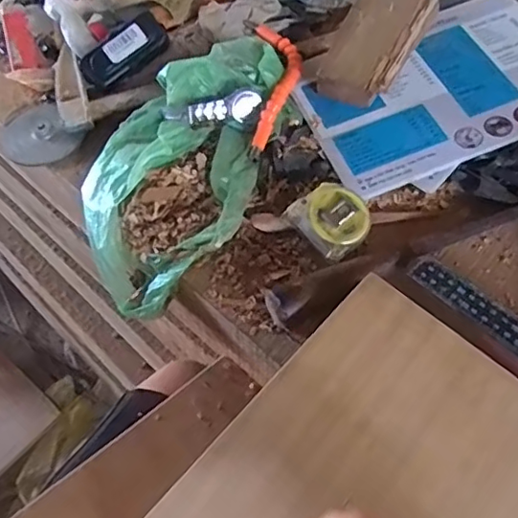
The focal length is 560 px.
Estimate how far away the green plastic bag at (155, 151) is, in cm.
56.3
